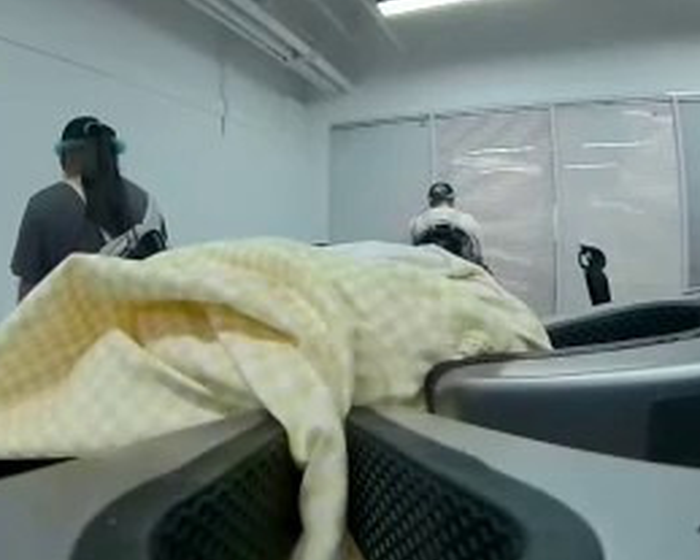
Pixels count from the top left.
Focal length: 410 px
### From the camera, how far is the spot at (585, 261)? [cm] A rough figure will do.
about 254 cm

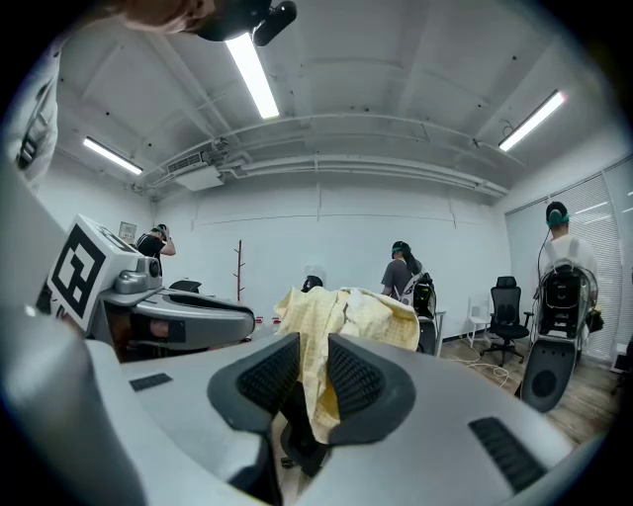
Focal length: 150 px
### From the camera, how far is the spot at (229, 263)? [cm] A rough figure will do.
about 229 cm

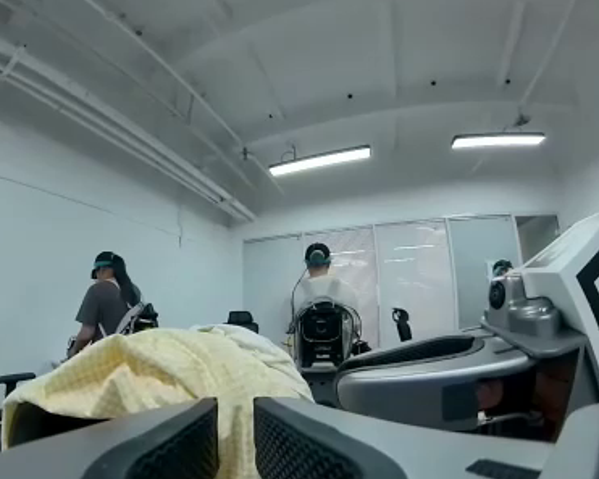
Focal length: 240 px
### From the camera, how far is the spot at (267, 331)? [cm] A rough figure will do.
about 363 cm

